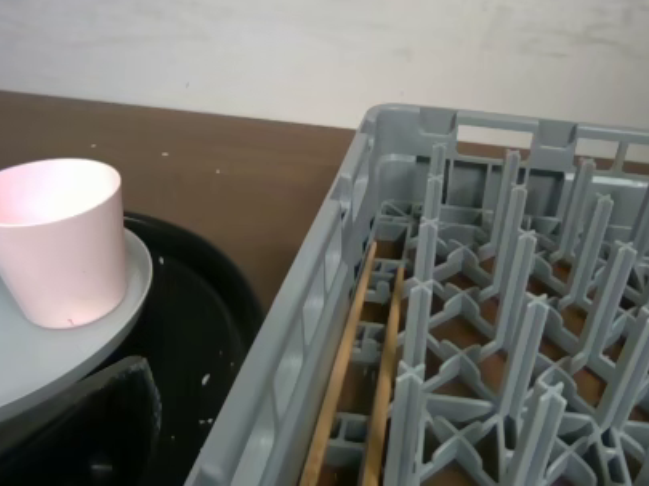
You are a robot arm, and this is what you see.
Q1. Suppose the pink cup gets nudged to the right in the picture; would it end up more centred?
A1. yes

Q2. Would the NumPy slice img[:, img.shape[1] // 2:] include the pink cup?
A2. no

